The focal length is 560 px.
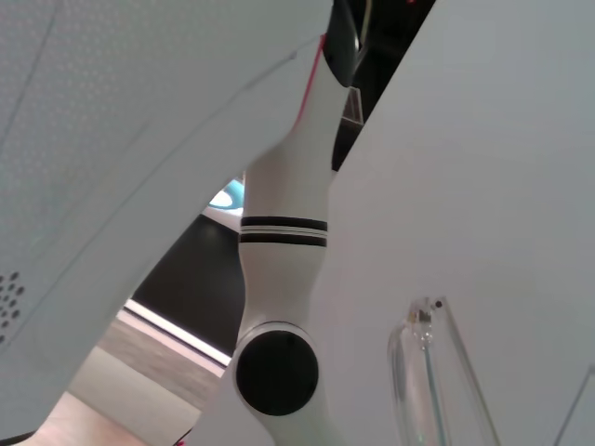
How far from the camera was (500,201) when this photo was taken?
2.335ft

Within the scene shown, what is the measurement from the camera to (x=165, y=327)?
16.977 feet

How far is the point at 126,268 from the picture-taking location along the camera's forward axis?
261mm

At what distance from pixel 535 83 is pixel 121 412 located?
12.213 feet

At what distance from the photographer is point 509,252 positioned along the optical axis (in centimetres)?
69.7

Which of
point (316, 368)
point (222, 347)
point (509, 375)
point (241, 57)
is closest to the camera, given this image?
point (241, 57)

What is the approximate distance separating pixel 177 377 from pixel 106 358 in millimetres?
681

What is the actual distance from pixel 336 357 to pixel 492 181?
11.74 inches

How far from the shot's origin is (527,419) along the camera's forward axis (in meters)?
0.65

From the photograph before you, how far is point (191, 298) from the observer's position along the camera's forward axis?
16.930ft

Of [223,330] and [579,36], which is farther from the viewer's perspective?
[223,330]

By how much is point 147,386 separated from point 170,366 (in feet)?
2.31

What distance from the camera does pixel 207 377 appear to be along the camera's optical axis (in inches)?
207.95

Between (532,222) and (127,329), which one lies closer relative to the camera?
(532,222)

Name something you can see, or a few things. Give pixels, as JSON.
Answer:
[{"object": "glasses", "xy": [428, 372]}]

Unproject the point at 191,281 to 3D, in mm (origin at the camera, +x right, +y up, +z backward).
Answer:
(-1039, -522, -5192)

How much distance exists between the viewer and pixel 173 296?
204.94 inches

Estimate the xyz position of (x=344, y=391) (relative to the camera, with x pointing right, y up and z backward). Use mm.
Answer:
(50, -206, -696)
